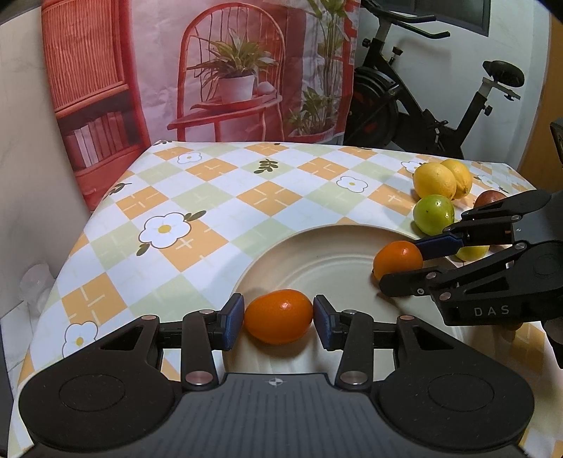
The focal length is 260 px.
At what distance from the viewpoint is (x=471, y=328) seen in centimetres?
15.9

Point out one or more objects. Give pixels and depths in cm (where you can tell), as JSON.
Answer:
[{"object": "exercise bike", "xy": [422, 116]}, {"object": "red printed backdrop", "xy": [211, 70], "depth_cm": 62.8}, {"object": "beige plate", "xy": [317, 246], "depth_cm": 22.1}, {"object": "oval orange", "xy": [278, 315], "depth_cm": 14.4}, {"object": "checked flower cloth", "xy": [218, 197], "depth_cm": 30.4}]

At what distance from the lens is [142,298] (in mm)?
195

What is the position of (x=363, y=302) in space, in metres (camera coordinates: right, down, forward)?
(0.067, 0.050, 0.194)

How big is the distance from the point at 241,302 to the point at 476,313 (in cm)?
12.9

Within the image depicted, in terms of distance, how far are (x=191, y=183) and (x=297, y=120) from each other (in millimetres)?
827

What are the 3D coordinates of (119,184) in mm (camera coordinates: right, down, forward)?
(-231, -79, 334)

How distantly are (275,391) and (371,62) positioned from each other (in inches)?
58.91

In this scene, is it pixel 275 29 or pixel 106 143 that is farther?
pixel 275 29

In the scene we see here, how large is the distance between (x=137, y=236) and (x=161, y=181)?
0.115 m

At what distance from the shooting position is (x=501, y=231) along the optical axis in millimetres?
141

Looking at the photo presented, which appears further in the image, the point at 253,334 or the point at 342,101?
the point at 342,101

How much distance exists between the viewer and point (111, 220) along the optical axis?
0.269m

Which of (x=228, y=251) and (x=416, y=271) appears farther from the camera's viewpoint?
(x=228, y=251)

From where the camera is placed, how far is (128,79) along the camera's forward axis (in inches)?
18.49

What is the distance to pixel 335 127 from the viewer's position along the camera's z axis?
122.7cm

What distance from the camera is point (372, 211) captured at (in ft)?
0.960

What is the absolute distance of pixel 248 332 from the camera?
0.163 meters
